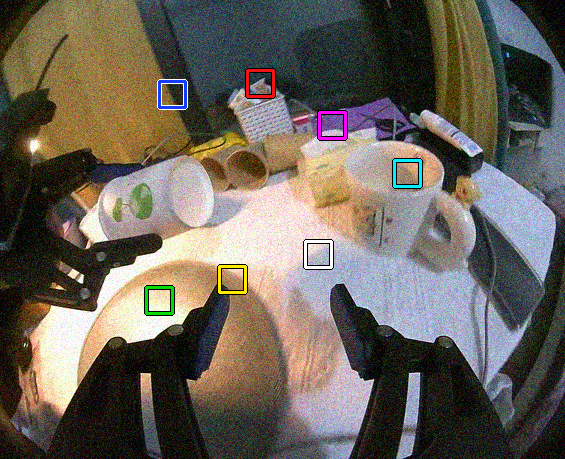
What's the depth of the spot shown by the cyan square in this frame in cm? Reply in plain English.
Close to 20.6 cm.
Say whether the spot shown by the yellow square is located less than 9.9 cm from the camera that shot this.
no
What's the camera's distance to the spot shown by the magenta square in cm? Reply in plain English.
Around 38.3 cm.
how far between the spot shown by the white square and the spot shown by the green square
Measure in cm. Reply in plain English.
Just about 20.3 cm.
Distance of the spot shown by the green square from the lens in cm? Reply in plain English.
23.3 cm from the camera.
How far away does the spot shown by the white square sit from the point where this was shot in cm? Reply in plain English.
22.8 cm from the camera.
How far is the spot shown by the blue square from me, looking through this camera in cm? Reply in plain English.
It's 35.2 cm away.
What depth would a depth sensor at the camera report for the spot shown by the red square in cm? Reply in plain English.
Somewhere near 38.6 cm.
